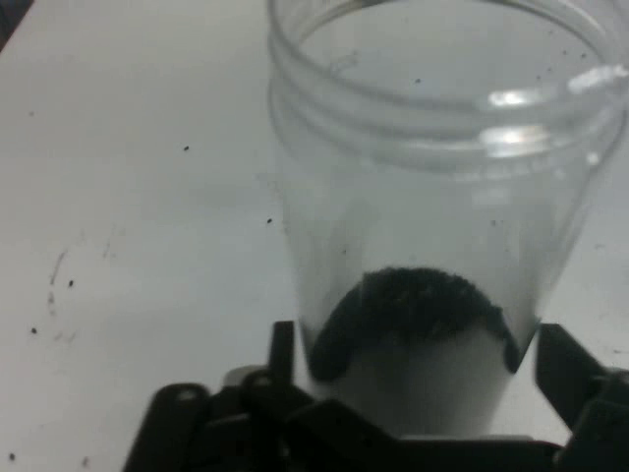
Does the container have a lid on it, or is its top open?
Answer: Open, with no lid
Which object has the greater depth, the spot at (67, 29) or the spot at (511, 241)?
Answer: The spot at (67, 29)
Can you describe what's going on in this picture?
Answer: A dark gripper at the bottom of the view has its fingers on either side of a clear jar with some dark, grainy material inside. Behind it is a pale surface scattered with small dark specks and a few smudges.
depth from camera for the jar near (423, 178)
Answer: Approx. 0.310 m
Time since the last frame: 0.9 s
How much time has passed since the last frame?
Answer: 0.9 seconds have passed since the last frame.
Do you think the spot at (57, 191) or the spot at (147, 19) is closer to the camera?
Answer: The spot at (57, 191)
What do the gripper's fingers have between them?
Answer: A clear, see-through jar is between the dark gripper fingers.
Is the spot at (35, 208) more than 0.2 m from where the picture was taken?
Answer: Yes
